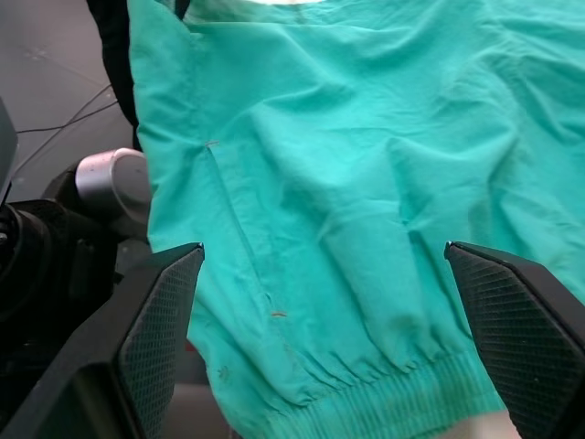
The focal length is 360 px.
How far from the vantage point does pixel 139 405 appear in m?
0.063

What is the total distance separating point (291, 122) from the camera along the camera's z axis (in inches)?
7.98

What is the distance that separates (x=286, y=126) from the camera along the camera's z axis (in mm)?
199

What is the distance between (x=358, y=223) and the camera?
16.2 cm

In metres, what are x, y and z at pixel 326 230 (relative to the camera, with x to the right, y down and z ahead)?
(0.017, 0.004, 0.164)

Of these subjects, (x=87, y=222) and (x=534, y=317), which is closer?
(x=534, y=317)

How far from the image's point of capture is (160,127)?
0.652ft

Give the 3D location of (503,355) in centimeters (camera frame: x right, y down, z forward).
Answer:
(4.7, 2.9, 7.8)

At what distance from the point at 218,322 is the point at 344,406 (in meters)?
0.062

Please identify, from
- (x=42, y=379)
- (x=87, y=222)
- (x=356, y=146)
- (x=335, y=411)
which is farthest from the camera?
(x=87, y=222)

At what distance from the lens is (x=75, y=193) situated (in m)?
0.350

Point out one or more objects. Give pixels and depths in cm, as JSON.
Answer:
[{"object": "shorts", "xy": [366, 210], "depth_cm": 16.7}]

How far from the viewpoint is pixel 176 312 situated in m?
0.084

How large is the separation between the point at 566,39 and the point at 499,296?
0.856ft

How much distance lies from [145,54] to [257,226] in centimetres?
14.4

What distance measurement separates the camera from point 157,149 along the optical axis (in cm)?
19.4

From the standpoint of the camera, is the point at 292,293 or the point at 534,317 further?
the point at 292,293

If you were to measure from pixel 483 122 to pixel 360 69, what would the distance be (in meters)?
0.091
